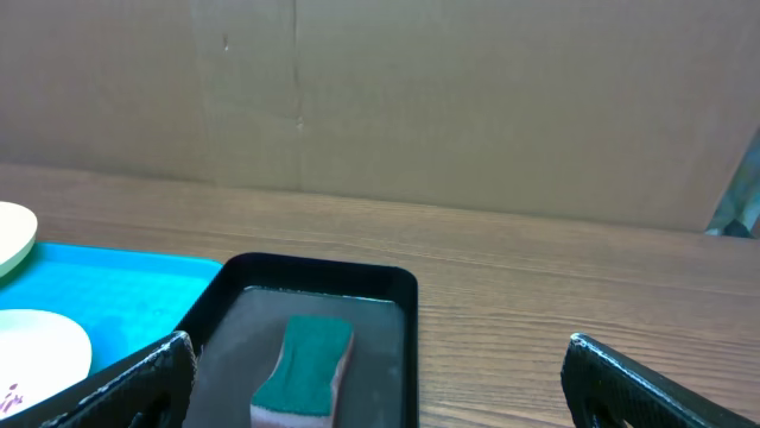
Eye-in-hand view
If the left side of the image is trimmed away right up to the gripper, is the green sponge removed?
yes
If this image were split down the middle into two tiles, which tile would lack the part of the black tray seen at (259, 275), right or left?
right
